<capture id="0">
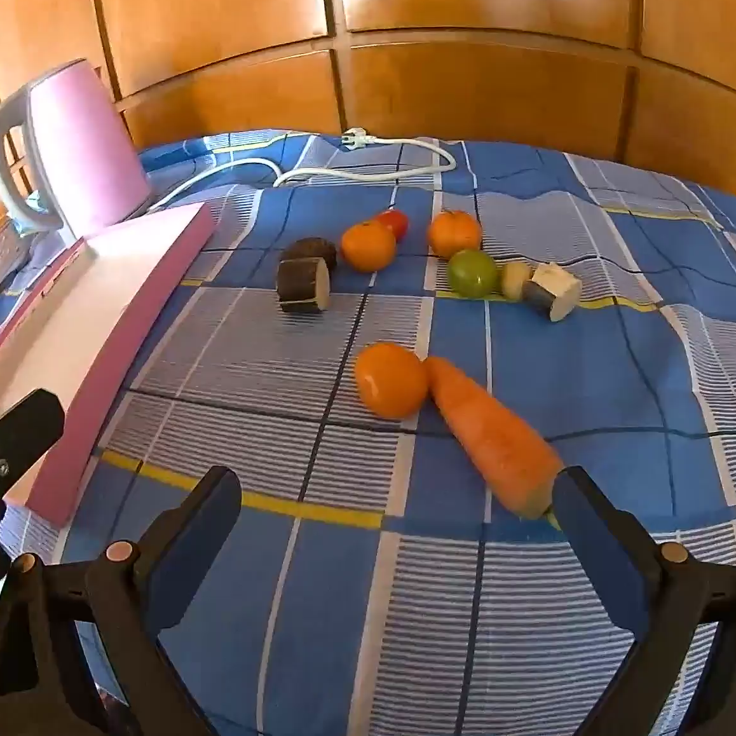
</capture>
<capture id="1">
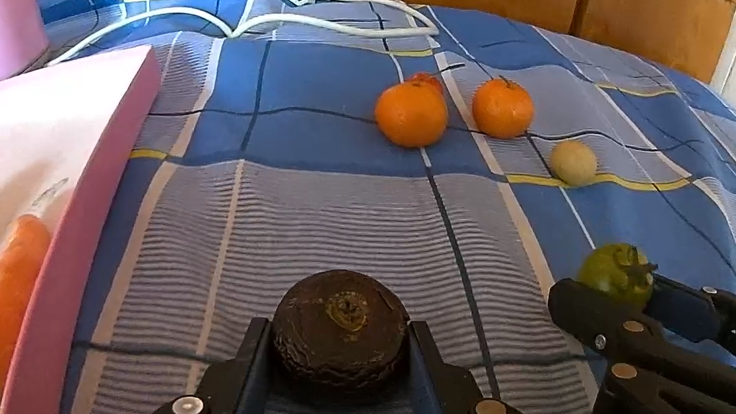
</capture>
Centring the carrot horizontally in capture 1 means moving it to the right.
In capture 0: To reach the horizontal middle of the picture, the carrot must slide left.
